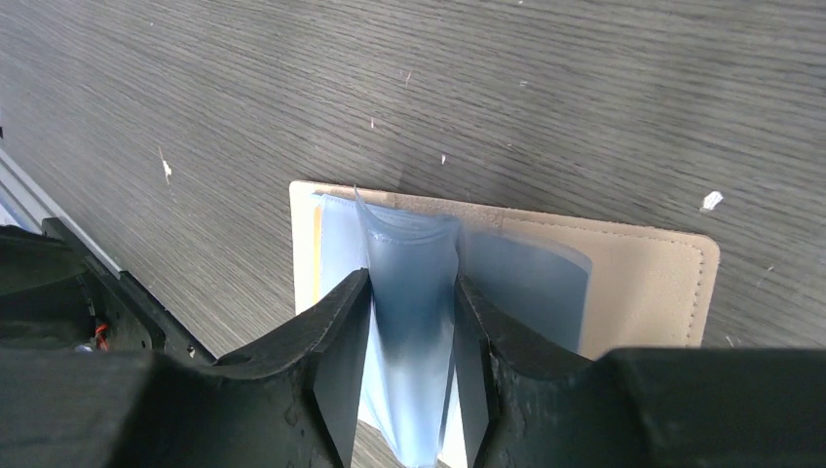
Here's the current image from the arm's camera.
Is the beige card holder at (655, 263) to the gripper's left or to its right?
Confirmed: right.

